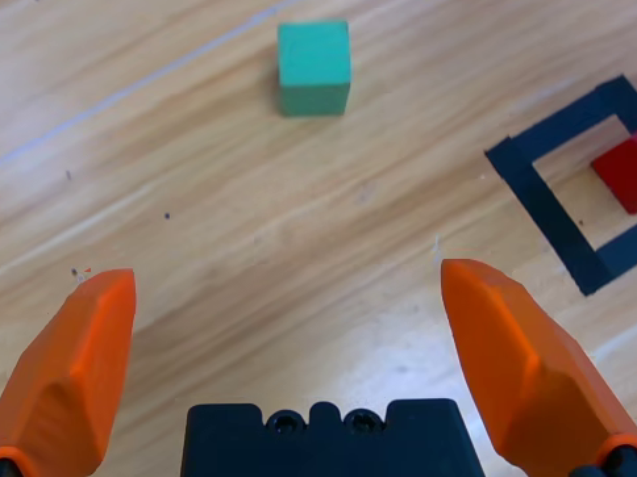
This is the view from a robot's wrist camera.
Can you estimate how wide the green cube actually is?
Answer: About 1.6 in across.
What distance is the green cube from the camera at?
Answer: Estimated at 11.5 in.
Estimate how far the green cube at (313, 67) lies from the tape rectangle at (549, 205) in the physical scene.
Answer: Approximately 6.4 in.
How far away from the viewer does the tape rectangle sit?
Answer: Around 12.2 in.
